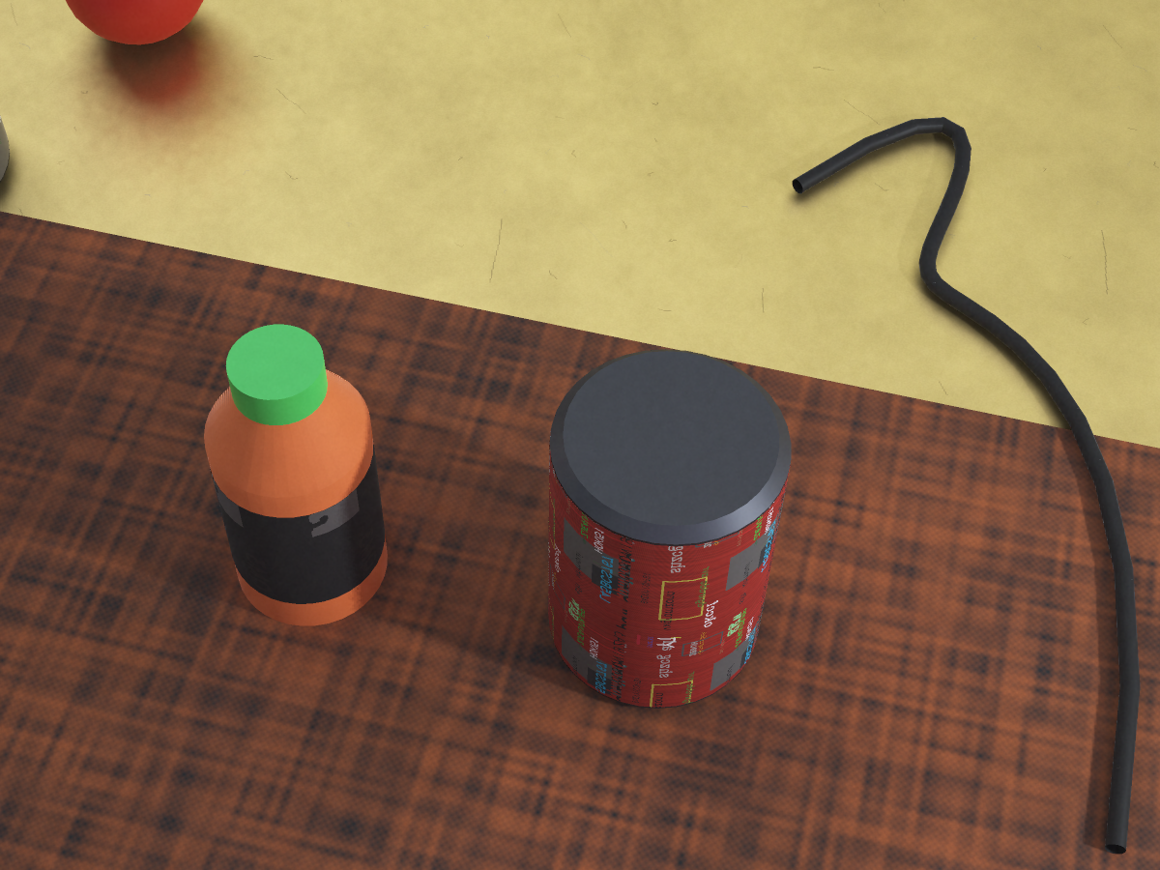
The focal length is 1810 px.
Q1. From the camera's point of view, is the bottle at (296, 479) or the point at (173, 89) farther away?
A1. point at (173, 89)

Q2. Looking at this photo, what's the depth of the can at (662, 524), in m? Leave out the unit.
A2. 0.532

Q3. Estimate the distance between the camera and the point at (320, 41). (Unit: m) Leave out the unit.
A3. 0.817

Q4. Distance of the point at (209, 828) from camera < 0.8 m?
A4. yes

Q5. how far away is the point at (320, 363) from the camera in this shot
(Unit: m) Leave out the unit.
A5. 0.559

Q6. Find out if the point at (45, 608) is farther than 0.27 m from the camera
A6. yes

